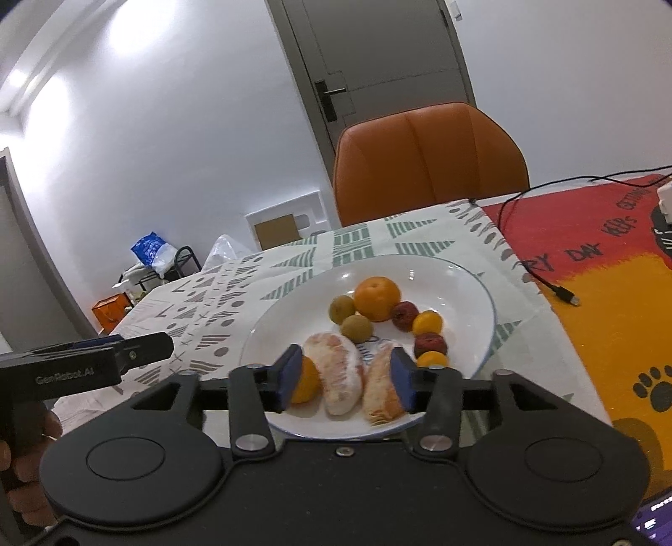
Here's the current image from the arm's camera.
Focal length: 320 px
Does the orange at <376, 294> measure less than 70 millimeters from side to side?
Yes.
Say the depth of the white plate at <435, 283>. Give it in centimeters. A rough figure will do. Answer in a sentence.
Looking through the camera, the white plate at <435, 283> is about 28 centimeters away.
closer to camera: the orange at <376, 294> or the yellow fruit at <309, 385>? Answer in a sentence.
Between the orange at <376, 294> and the yellow fruit at <309, 385>, the one closer to the camera is the yellow fruit.
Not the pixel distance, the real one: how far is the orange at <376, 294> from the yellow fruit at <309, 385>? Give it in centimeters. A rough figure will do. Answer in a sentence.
Measured point to point, the orange at <376, 294> and the yellow fruit at <309, 385> are 10 centimeters apart.
